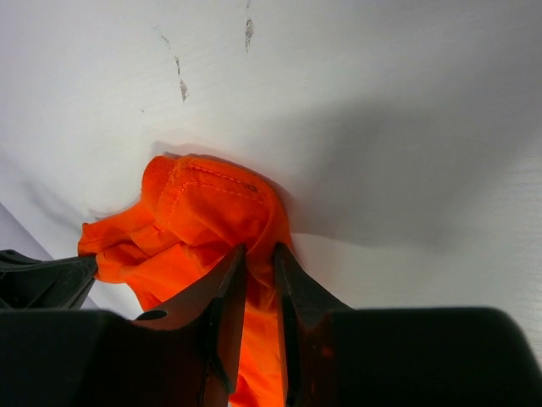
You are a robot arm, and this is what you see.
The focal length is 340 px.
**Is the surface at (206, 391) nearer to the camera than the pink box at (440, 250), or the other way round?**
pink box not visible

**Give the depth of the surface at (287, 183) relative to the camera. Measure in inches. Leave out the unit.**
5.4

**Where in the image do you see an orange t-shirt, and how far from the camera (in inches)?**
(204, 213), 6.2 inches

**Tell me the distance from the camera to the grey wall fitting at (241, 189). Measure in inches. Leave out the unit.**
not in the image

